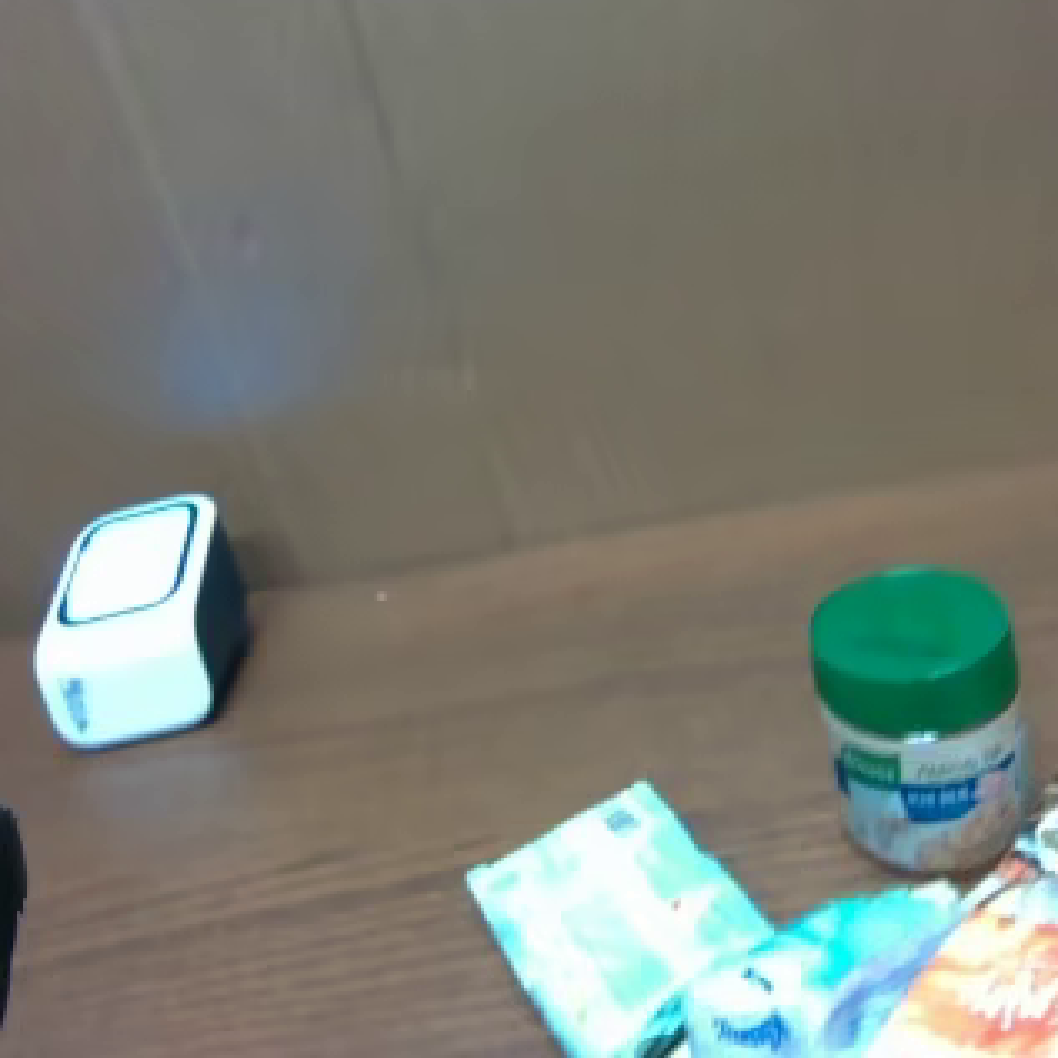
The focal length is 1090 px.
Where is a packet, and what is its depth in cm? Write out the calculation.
Location: (612, 906)
Opposite edges: (524, 988), (715, 865)
Size in pixels = √((715 - 524)² + (988 - 865)²) = 227 px
Physical size ≈ 7.3 cm
Depth = focal length · physical size / size in pixels = 1090 · 7.3 / 227 = 35.1 cm
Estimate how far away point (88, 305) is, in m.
0.651
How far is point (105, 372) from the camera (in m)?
0.670
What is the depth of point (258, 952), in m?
0.412
